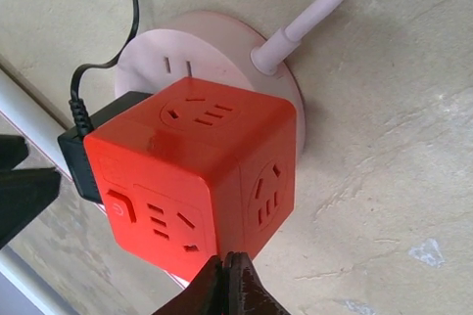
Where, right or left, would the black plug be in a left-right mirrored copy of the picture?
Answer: Right.
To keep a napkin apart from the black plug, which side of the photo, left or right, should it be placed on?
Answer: Right.
